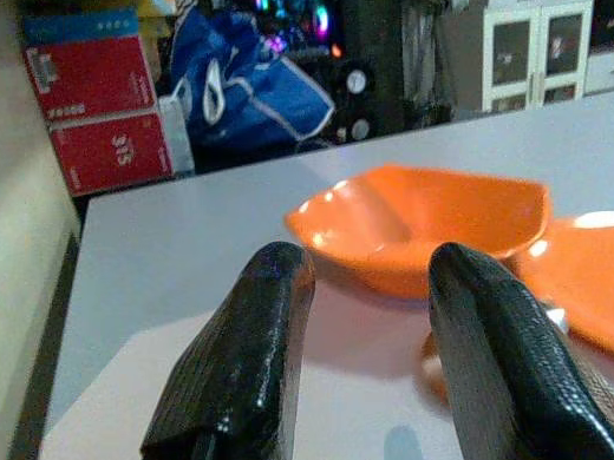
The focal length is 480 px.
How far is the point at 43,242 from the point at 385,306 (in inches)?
14.88

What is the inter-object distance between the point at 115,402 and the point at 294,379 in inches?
9.95

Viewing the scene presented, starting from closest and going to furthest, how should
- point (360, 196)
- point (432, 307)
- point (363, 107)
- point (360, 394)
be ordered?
point (432, 307)
point (360, 394)
point (360, 196)
point (363, 107)

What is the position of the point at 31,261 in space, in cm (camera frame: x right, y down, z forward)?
(-25.6, 2.9, 45.8)

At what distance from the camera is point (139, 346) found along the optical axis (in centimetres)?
33.9

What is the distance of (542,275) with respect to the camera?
324 millimetres

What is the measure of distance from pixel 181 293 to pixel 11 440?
14.6 cm

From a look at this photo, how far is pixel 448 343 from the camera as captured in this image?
0.296ft

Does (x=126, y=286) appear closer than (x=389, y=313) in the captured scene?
No

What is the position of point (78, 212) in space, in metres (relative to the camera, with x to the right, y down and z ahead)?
(-0.336, -0.025, 0.723)

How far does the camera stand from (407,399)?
258 millimetres

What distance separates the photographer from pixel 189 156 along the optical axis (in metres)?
0.775

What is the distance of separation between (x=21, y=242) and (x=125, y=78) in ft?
1.098

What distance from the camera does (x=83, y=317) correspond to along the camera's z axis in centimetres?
38.2

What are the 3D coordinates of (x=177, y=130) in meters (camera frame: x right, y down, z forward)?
(-0.199, -0.154, 0.749)

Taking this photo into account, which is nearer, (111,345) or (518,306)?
(518,306)

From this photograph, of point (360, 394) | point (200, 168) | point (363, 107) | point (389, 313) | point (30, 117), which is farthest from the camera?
point (363, 107)

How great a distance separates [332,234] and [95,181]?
18.85 inches

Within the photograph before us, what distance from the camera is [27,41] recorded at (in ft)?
2.222

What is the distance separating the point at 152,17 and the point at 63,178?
13.00 inches

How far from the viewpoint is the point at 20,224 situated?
0.457 metres

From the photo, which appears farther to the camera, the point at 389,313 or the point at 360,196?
the point at 360,196

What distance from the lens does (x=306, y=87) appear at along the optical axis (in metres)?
0.870
